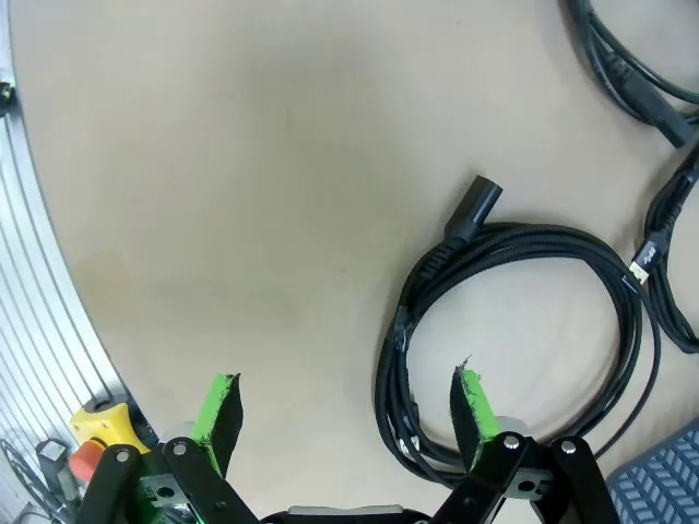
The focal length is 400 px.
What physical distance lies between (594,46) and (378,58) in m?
0.12

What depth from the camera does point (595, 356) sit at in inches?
8.26

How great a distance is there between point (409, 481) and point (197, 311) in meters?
0.17

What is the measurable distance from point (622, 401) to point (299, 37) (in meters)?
0.30

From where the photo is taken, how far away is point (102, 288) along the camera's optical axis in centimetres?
20.3

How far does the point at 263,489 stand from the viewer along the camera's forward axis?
240mm

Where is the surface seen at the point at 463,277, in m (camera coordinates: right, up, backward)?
(0.055, -0.003, -0.186)

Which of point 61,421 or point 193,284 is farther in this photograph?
point 61,421

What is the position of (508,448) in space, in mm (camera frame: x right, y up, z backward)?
(41, -46, -89)

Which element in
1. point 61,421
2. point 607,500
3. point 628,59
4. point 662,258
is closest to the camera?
point 607,500

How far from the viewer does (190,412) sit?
22.4 centimetres

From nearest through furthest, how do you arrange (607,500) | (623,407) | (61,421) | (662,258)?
(607,500), (662,258), (623,407), (61,421)

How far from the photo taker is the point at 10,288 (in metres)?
0.36

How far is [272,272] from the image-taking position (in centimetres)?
19.9

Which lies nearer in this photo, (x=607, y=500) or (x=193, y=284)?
(x=607, y=500)

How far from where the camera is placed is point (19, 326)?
37.2cm

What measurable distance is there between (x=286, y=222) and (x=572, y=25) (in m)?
0.19

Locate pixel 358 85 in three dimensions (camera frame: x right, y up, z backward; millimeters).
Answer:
(4, 89, -175)

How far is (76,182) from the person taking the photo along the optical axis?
0.613 feet

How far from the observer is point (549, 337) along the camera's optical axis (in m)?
0.21

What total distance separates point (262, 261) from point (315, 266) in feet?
0.09

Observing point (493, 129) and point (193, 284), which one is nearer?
point (493, 129)

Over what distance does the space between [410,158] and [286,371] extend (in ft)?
0.43
